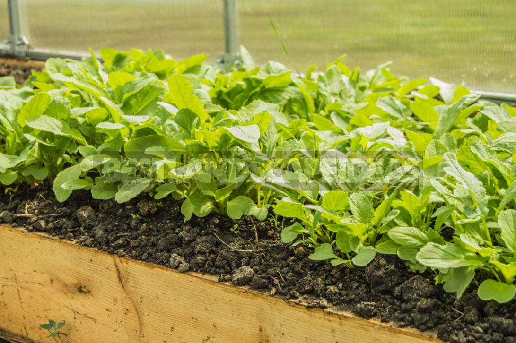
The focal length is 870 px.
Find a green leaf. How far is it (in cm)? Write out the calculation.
Pixel: (447, 257)
Edge pixels: (417, 253), (481, 260)
Span in the image = sqrt((481 - 417)^2 + (260 - 253)^2) = 64 px
Physical span ≈ 6.8 cm
Depth = focal length * physical span / span in the image = 870 * 6.8 / 64 = 92.4 cm
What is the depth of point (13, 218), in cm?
125.4
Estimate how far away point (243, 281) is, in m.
1.027
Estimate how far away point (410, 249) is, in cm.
98.3
